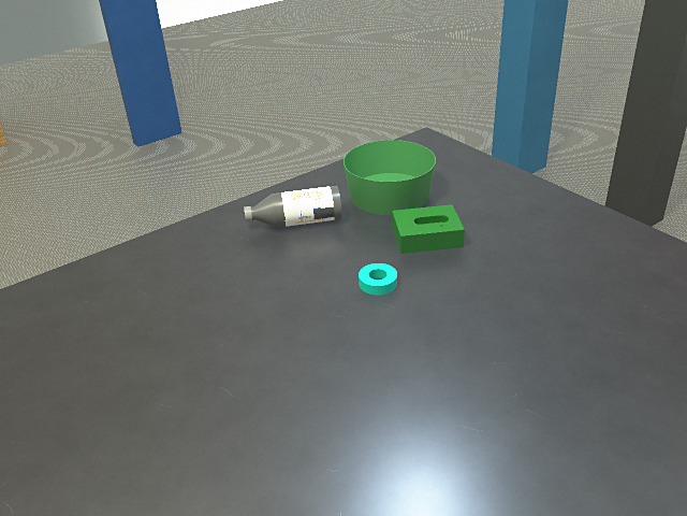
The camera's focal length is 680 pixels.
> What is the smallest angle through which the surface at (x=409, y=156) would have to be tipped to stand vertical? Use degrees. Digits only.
8
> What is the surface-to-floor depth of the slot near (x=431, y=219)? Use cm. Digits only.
1.5
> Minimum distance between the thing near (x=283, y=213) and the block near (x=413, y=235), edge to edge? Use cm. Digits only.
9.8
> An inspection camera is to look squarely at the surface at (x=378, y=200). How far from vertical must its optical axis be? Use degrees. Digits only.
82
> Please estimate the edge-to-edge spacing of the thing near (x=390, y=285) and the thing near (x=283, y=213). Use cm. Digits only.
17.1
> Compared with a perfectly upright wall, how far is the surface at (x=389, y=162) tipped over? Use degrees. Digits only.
8
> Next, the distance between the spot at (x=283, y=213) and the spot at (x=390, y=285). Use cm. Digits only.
28.2
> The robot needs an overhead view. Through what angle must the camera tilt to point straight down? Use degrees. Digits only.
55
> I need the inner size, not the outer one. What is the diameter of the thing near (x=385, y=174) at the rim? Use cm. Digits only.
18.6
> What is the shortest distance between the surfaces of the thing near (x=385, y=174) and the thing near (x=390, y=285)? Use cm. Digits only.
19.0
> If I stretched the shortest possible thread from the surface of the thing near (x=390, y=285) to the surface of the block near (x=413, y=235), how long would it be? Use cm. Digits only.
6.5
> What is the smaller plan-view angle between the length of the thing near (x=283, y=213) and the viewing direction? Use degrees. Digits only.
82
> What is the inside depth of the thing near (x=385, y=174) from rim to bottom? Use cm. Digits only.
7.4
